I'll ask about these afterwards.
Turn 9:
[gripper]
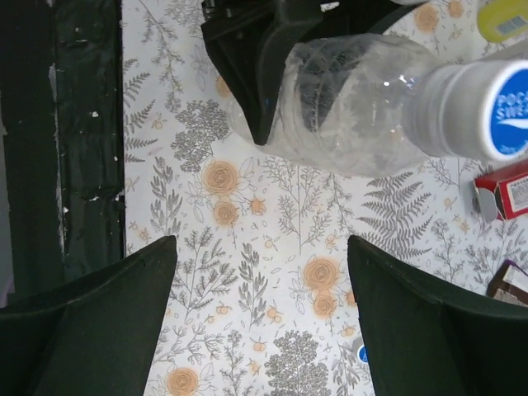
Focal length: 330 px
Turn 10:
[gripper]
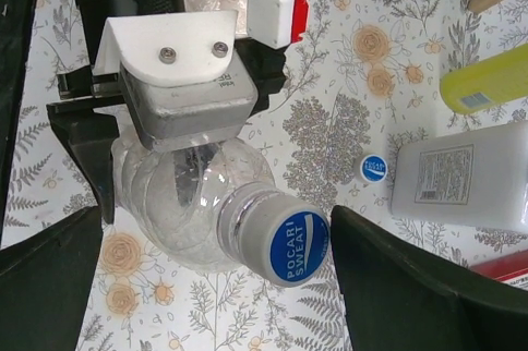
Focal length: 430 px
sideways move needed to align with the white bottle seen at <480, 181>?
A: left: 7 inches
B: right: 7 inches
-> B
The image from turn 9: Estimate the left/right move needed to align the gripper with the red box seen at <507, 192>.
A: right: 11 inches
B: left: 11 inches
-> A
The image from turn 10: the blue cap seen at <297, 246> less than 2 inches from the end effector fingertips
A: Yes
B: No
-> A
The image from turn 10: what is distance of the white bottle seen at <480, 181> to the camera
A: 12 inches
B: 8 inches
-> A
